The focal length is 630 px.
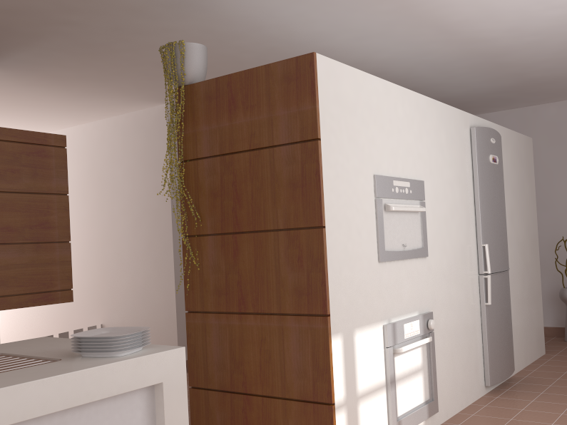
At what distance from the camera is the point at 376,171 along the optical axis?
130 inches

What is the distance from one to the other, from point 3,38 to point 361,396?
120 inches

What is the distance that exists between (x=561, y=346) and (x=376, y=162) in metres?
3.89

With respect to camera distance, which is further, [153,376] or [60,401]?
[153,376]

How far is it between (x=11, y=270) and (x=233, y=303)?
1.84 meters

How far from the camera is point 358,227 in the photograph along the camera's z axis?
3.12m

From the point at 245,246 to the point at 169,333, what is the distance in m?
3.05

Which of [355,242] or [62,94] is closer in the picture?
[355,242]

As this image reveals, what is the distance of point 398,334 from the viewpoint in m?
3.34

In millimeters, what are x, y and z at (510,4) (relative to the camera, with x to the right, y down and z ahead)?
(1361, -1247, 3810)

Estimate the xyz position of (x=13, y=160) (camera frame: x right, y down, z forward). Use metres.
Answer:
(-1.80, -0.34, 4.25)

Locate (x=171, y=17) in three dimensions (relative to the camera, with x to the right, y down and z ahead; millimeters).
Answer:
(-657, -1145, 3759)

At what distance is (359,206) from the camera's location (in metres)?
3.14

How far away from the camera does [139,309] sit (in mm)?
6132

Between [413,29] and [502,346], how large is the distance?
2339 millimetres

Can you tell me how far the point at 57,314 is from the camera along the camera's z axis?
22.7ft

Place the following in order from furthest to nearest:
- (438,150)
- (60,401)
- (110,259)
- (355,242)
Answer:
(110,259), (438,150), (355,242), (60,401)

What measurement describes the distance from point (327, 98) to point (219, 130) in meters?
0.61

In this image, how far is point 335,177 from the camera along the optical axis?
297 centimetres

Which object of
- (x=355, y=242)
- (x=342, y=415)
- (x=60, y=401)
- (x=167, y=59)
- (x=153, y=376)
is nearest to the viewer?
(x=60, y=401)

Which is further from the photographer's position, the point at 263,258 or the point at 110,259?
the point at 110,259

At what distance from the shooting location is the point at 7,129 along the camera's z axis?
4238mm

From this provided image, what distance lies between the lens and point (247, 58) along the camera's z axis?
4632 millimetres
